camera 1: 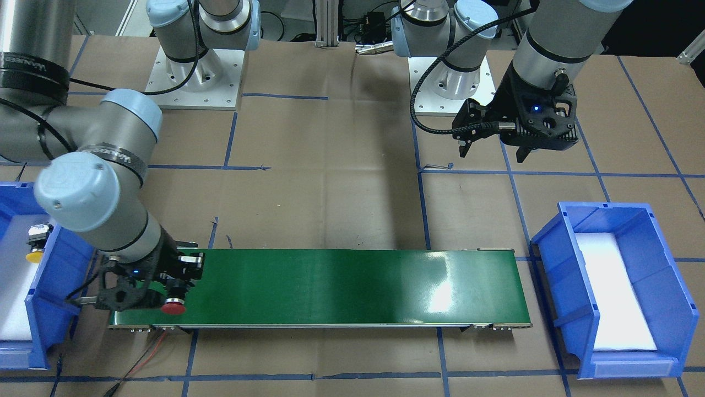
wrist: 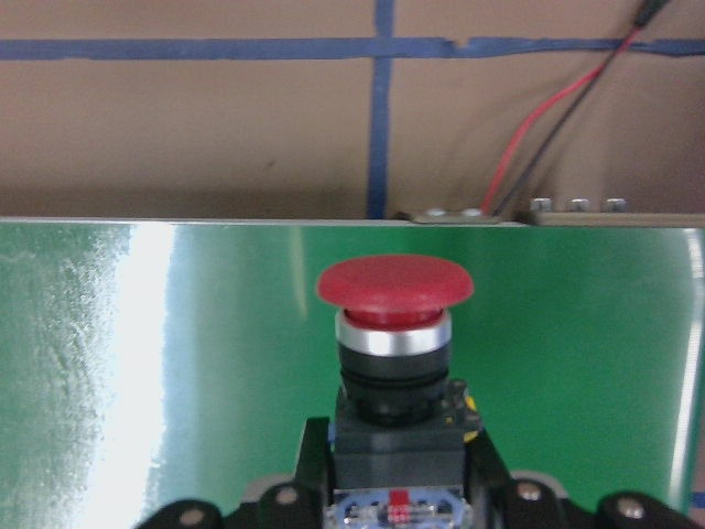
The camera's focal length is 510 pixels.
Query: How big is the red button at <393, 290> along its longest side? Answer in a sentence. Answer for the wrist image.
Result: It comes to about 4.1 cm.
